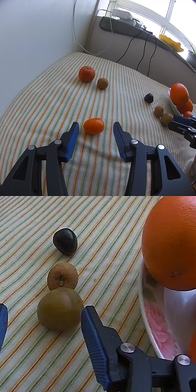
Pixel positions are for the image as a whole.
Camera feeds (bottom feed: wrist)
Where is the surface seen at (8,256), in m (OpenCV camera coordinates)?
(-0.090, -0.037, 0.184)

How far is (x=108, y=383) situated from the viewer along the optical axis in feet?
0.238

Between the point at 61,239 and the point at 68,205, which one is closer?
the point at 61,239

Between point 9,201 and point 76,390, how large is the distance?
0.832 ft

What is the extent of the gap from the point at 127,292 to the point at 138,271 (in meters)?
0.026

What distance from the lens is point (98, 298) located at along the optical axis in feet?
0.545

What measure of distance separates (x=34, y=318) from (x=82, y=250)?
0.278ft

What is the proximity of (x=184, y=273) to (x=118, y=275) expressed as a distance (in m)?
0.079

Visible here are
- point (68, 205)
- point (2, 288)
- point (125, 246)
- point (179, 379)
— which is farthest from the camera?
point (68, 205)

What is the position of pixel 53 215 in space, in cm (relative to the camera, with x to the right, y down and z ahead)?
(-5.3, -9.6, 22.4)

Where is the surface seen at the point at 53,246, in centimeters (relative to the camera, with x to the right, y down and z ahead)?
(-4.6, -4.9, 19.5)

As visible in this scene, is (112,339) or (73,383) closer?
(112,339)

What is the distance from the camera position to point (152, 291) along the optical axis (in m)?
0.142

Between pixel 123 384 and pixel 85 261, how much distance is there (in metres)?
0.133

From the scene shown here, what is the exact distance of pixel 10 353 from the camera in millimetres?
132

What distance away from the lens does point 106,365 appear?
7.8 centimetres

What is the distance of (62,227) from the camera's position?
0.211 metres

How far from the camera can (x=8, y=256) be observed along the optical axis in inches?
7.26

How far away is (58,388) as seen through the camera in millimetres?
123

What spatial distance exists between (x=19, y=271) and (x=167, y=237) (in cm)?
13.6

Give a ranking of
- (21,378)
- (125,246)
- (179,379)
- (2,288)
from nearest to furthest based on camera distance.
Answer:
1. (179,379)
2. (21,378)
3. (2,288)
4. (125,246)

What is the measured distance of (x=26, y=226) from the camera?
21.1cm

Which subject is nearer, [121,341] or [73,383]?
[121,341]
